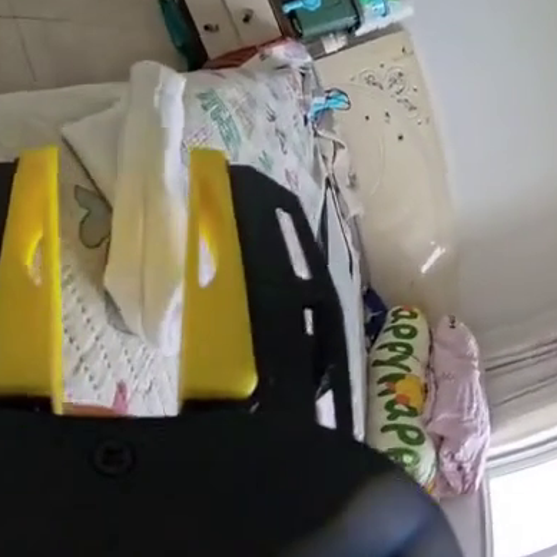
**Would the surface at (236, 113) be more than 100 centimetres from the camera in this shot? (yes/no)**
no

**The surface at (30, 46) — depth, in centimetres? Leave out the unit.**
76.1

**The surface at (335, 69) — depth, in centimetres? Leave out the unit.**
214.6

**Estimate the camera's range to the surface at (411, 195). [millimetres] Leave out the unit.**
2504

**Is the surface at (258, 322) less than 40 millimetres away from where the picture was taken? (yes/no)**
no

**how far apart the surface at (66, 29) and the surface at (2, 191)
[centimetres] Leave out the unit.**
120.4

